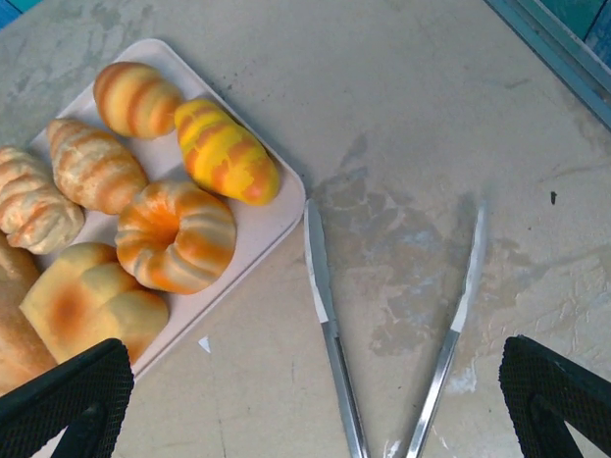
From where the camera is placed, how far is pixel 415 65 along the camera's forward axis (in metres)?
0.319

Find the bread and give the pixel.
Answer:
(177,234)

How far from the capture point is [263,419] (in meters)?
0.285

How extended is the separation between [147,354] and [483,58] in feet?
1.201

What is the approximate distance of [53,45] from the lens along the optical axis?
440 mm

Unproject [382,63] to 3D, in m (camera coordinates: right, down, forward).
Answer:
(0.067, -0.142, 0.327)

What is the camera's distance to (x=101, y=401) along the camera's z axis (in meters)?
0.085

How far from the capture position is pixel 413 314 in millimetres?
275

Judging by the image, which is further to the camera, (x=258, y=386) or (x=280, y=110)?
(x=280, y=110)

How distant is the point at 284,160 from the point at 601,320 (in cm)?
25.5

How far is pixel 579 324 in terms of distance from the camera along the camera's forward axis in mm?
248

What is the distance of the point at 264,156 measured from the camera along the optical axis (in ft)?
0.997

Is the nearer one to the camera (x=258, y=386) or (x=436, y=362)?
(x=436, y=362)

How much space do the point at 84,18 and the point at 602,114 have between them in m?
0.521

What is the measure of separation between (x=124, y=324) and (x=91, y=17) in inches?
14.41

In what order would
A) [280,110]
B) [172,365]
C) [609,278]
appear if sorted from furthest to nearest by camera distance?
[280,110]
[172,365]
[609,278]

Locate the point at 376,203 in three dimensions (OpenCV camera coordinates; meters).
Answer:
(0.055, -0.020, 0.301)

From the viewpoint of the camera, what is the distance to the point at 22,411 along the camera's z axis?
0.208ft
